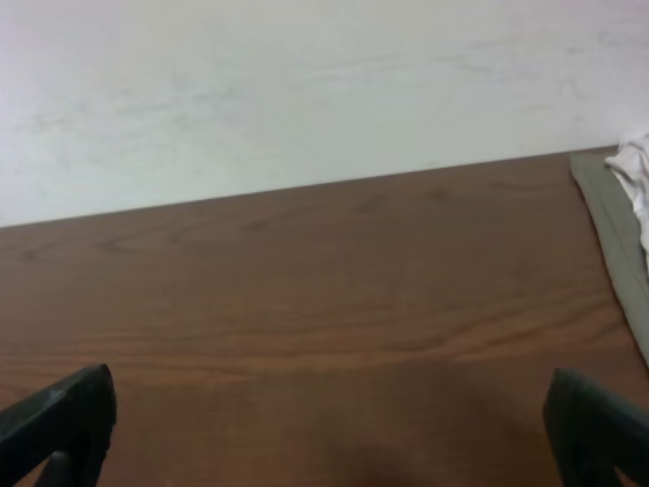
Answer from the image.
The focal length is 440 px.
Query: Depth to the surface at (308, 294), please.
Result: 40.1 cm
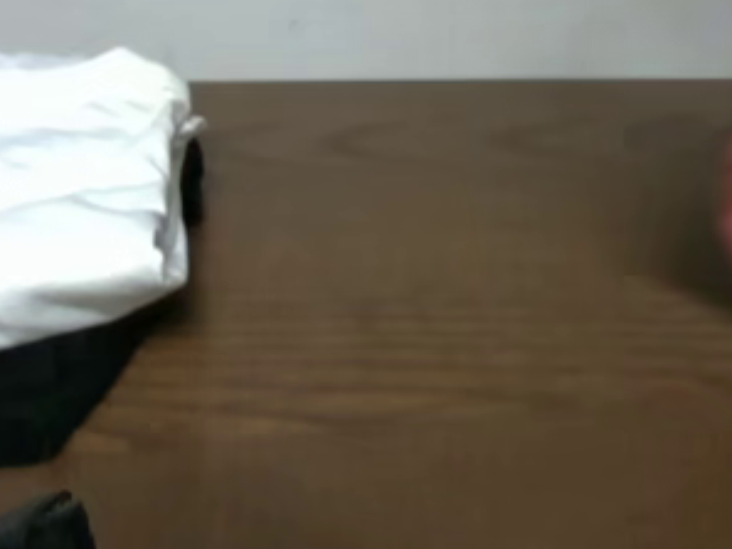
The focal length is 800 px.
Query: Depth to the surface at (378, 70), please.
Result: 60.1 cm
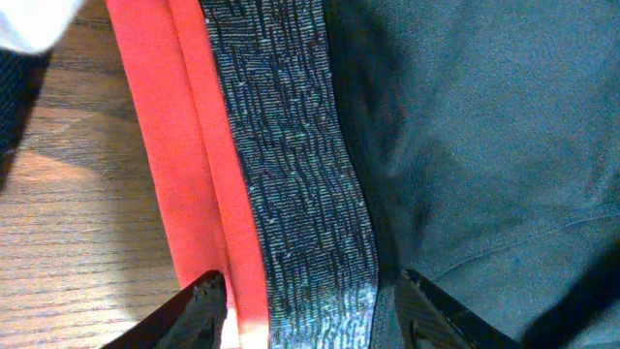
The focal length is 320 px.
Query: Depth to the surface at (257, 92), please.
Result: 9.2 cm
